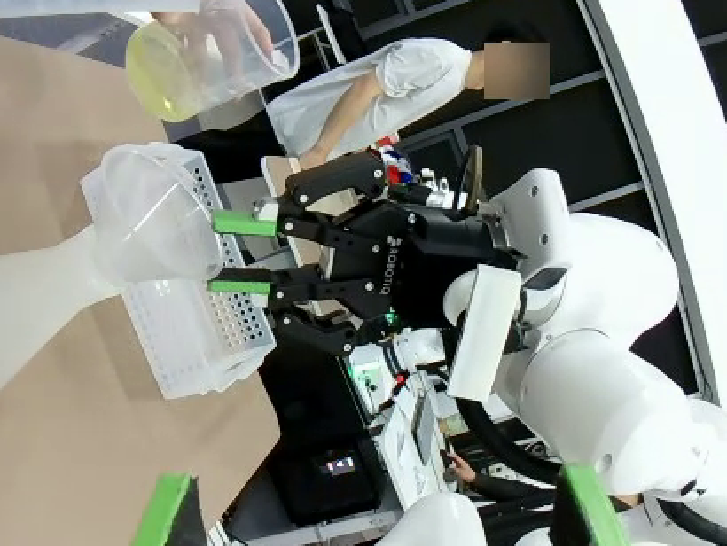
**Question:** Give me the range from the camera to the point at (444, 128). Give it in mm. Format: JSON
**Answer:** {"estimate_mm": 4415}

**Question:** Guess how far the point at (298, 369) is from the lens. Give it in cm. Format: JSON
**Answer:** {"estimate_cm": 199.1}

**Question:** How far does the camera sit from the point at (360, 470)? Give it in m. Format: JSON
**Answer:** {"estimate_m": 2.737}

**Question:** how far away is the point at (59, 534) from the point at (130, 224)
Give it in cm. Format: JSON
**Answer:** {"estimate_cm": 28.0}

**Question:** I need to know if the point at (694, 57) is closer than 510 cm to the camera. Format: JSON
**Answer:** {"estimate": true}

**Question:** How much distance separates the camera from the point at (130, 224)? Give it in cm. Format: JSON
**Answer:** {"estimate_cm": 36.0}

